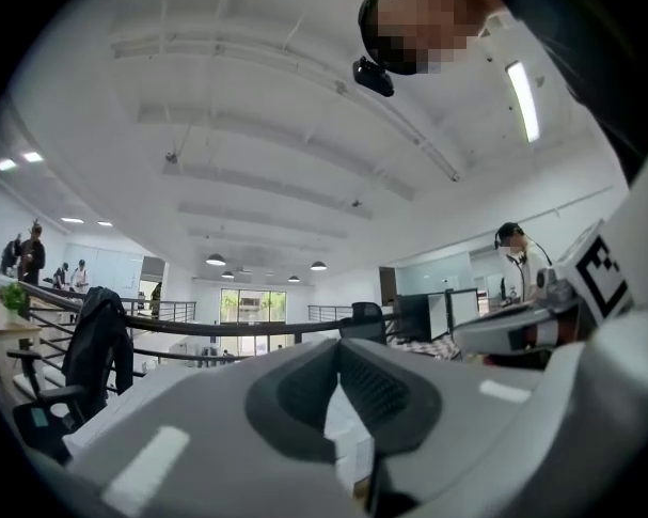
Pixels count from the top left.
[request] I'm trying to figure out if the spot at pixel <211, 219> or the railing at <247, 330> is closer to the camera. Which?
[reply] the railing at <247, 330>
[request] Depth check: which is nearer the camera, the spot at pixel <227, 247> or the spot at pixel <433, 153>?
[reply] the spot at pixel <433, 153>
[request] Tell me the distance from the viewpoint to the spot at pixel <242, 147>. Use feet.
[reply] 7.1 feet
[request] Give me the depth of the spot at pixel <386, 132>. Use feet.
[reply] 6.3 feet
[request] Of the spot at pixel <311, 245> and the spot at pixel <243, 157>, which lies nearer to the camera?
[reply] the spot at pixel <243, 157>
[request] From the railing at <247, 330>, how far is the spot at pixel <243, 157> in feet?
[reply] 8.8 feet
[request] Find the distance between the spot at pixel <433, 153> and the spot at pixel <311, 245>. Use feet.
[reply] 14.0 feet
